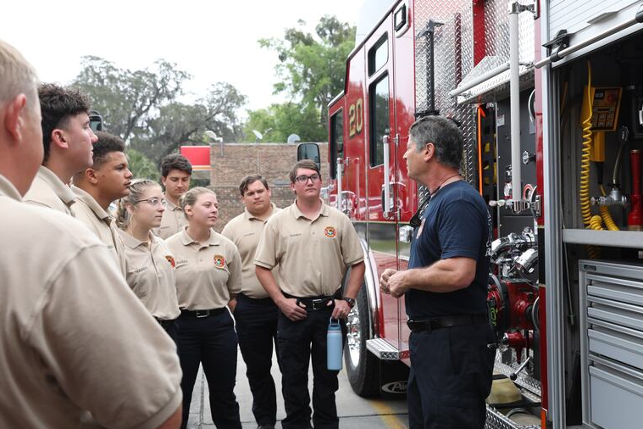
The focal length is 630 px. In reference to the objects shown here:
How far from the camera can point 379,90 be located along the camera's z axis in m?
4.94

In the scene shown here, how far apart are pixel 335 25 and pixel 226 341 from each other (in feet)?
141

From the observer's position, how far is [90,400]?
1055mm

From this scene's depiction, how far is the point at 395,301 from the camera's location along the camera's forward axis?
4.38 meters

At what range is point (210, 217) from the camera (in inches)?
161

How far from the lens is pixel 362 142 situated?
538 cm

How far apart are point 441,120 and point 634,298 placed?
1171 mm

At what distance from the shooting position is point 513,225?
3.69 m

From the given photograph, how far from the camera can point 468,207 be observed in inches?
109

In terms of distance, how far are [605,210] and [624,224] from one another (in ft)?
0.34

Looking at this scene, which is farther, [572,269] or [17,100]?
[572,269]

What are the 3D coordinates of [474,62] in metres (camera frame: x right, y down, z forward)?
(0.89, -0.88, 3.67)

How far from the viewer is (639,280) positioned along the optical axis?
7.62 feet

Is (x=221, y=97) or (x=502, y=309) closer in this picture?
(x=502, y=309)

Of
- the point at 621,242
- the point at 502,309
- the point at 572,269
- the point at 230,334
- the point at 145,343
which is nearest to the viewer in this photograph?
the point at 145,343

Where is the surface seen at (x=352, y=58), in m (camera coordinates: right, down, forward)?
(0.28, -1.38, 5.59)

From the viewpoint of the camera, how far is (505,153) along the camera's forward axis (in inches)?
146

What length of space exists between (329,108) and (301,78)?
109 ft

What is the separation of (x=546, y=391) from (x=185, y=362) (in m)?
2.16

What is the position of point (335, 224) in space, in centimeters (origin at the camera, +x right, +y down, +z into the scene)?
(10, 7, 431)

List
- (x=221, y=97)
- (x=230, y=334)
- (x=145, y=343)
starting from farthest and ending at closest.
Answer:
(x=221, y=97)
(x=230, y=334)
(x=145, y=343)

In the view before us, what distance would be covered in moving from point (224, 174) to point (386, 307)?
26.4 meters

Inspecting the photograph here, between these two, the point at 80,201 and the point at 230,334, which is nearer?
the point at 80,201
